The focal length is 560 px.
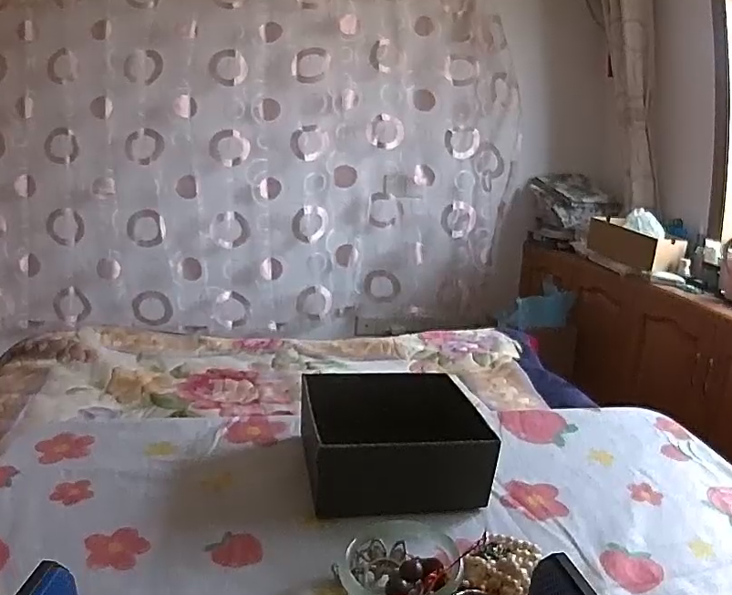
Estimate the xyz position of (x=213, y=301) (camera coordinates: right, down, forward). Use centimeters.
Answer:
(-60.2, 0.6, 218.2)

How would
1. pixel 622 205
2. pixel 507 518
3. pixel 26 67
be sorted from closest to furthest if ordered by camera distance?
pixel 507 518
pixel 26 67
pixel 622 205

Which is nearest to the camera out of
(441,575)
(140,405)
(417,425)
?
(441,575)

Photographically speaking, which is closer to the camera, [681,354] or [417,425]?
[417,425]

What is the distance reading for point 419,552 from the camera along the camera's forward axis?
0.329 m

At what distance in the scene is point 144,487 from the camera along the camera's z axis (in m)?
0.373

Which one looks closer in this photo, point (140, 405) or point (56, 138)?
point (140, 405)

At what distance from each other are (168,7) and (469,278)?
1669 mm

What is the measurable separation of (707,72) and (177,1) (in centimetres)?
204.6

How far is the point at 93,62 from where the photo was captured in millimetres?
1844

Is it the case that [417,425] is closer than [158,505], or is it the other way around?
[158,505]

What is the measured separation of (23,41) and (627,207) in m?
2.496

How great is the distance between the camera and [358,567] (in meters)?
0.295

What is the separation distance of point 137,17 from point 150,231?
0.874 meters

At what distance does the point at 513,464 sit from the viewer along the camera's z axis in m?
0.450

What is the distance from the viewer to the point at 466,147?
2280 mm

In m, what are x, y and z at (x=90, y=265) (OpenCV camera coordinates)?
(-1.066, -0.159, 2.018)

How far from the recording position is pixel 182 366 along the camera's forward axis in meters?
1.318

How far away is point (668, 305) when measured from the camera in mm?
1624

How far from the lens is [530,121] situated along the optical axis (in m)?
2.355

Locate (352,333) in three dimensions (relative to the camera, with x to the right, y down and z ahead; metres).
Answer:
(-0.058, 0.154, 2.368)

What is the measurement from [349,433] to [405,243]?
6.209 feet

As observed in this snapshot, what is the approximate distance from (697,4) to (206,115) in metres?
2.025
